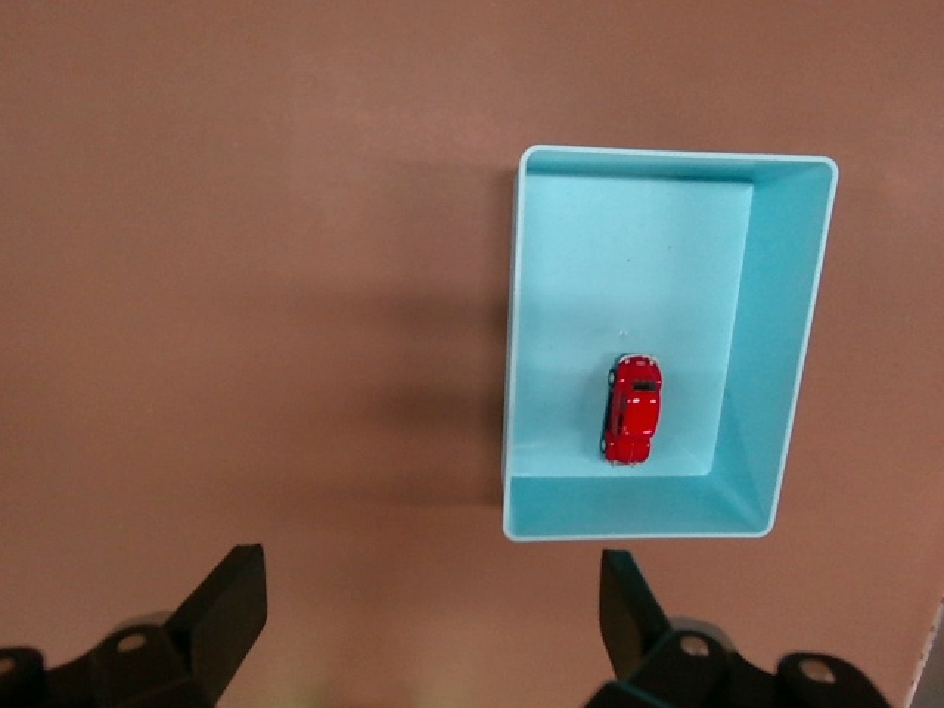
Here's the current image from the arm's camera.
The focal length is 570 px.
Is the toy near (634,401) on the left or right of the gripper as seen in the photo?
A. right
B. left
A.
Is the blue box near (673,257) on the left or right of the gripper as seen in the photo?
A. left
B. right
B.
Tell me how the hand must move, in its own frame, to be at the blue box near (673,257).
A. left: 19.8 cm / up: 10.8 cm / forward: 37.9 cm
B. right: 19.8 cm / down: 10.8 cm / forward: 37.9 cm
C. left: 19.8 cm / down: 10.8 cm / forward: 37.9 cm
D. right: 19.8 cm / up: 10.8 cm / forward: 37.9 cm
D.
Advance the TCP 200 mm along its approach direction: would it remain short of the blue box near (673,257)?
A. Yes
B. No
A.
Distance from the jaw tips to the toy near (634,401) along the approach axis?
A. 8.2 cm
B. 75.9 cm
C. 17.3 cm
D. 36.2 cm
D.
